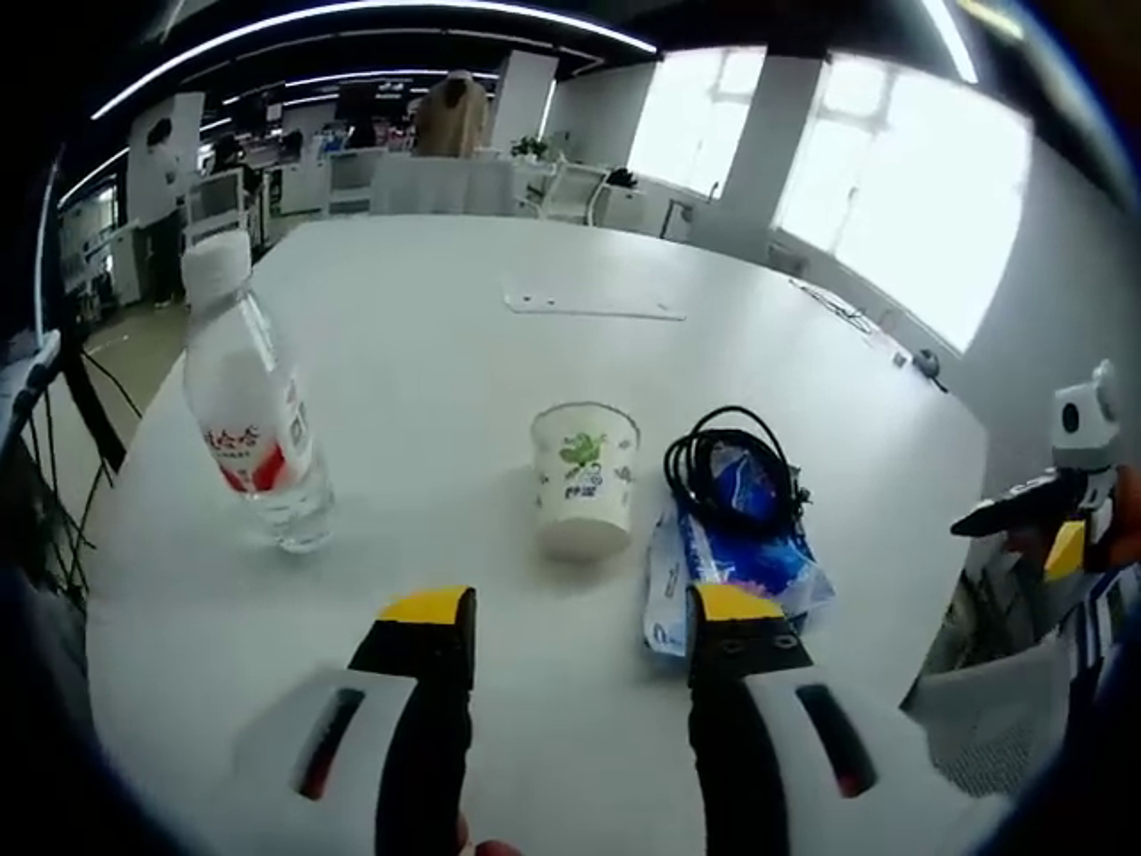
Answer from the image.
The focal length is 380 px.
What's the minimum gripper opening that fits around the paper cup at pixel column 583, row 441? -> approx. 0.052m
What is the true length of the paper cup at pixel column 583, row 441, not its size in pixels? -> approx. 0.097m
